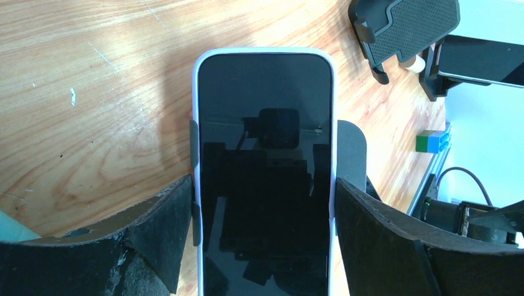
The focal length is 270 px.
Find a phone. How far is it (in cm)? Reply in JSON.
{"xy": [264, 123], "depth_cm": 13.5}
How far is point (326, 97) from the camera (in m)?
0.14
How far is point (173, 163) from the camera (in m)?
0.15
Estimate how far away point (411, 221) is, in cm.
8.9
